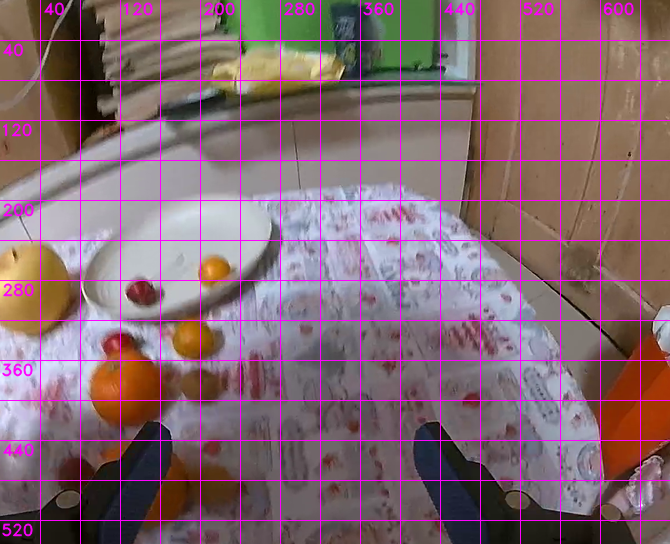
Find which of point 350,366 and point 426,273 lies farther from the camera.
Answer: Point 426,273, I'd say.
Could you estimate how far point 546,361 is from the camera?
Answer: I'd say 219 millimeters.
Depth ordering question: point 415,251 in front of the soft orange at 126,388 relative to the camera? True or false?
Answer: False.
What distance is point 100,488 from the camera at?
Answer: Looks like 58 millimeters.
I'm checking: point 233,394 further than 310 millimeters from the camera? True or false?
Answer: False.
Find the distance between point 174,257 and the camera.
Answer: Roughly 335 millimeters from the viewpoint.
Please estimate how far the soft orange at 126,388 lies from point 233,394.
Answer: Around 70 millimeters, point to point.
